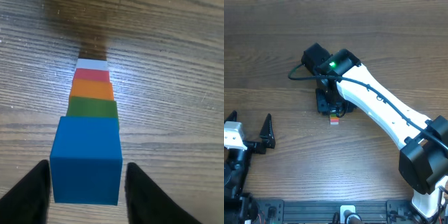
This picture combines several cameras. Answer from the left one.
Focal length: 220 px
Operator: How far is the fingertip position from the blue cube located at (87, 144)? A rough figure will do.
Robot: The fingertips are 2 cm from the blue cube located at (87, 144).
